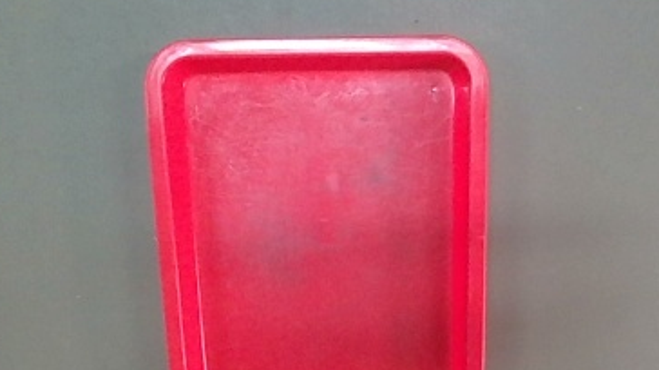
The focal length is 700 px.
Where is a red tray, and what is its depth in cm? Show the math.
Position in the image: (319, 164)
Opposite edges: (160, 242), (484, 237)
Apparent size = sqrt((484 - 160)^2 + (242 - 237)^2) = 324 px
True size: about 26.3 cm
Depth = focal length * true size / apparent size = 700 * 26.3 / 324 = 56.8 cm
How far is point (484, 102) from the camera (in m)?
0.548
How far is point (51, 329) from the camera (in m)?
0.611
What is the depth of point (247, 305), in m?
0.606
